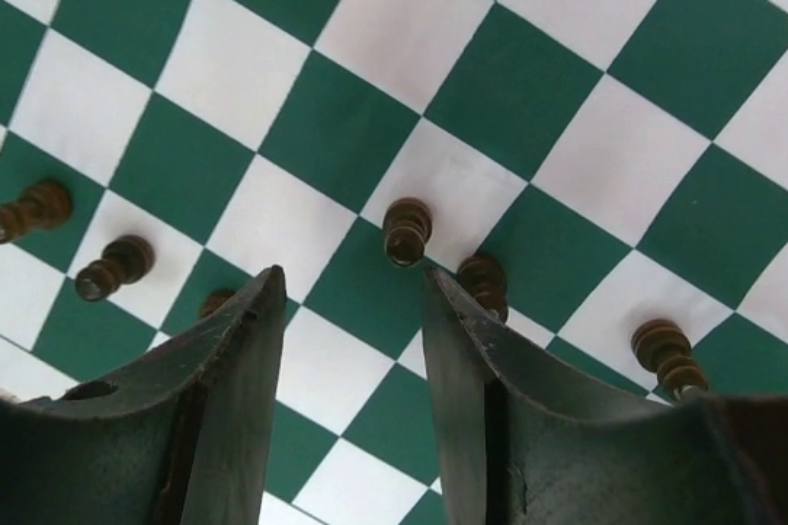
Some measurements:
[request] Taking x to grow rightward, would the offset dx = x_object - x_centre for the dark brown pawn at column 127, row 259 be negative or positive?
[reply] negative
[request] Suppose the dark brown pawn and a cup placed at the exact middle of the image trade positions. Which way does the cup travel, left or right?
[reply] left
[request] Which vertical line of a 3x3 composition grid lies farther from the board at column 563, row 45: left or right?
[reply] left
